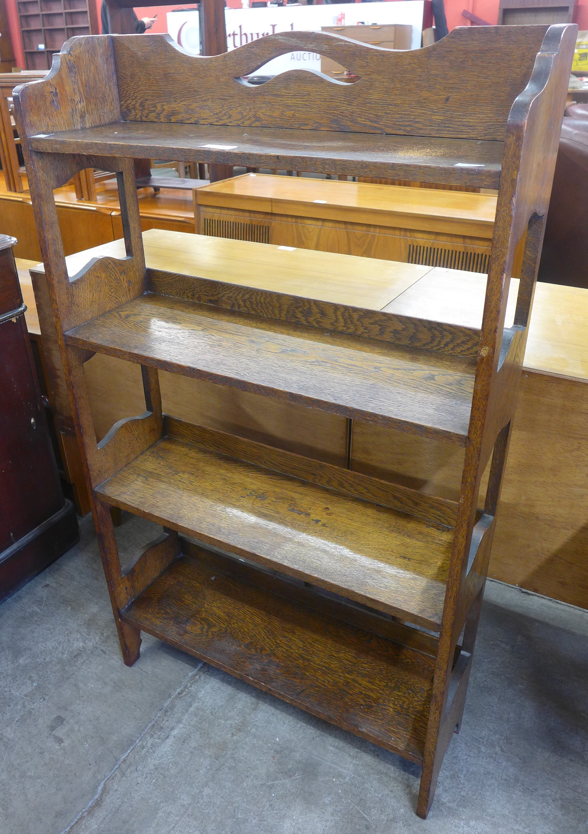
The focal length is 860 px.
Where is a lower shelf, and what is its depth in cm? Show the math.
Pixel: (291, 527)
Edges: (121, 470), (446, 580)
Span in the image = sqrt((446 - 121)^2 + (580 - 470)^2) = 343 px
Actual span ≈ 64.6 cm
Distance from the camera = focal length * actual span / span in the image = 860 * 64.6 / 343 = 162.0 cm
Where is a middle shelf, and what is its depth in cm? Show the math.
Pixel: (289, 364)
Edges: (69, 331), (469, 401)
Span in the image = sqrt((469 - 69)^2 + (401 - 331)^2) = 406 px
Actual span ≈ 69.1 cm
Distance from the camera = focal length * actual span / span in the image = 860 * 69.1 / 406 = 146.4 cm
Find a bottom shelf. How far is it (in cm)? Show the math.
Pixel: (293, 650)
Edges: (150, 585), (428, 715)
Span in the image = sqrt((428 - 150)^2 + (715 - 585)^2) = 307 px
Actual span ≈ 62.5 cm
Distance from the camera = focal length * actual span / span in the image = 860 * 62.5 / 307 = 175.1 cm
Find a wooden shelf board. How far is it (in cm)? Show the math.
Pixel: (289, 148)
Edges: (29, 138), (499, 162)
Span in the image = sqrt((499 - 29)^2 + (162 - 138)^2) = 471 px
Actual span ≈ 68.9 cm
Distance from the camera = focal length * actual span / span in the image = 860 * 68.9 / 471 = 125.8 cm
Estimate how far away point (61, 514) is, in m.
2.21
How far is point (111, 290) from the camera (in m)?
1.69
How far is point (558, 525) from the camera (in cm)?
186.4
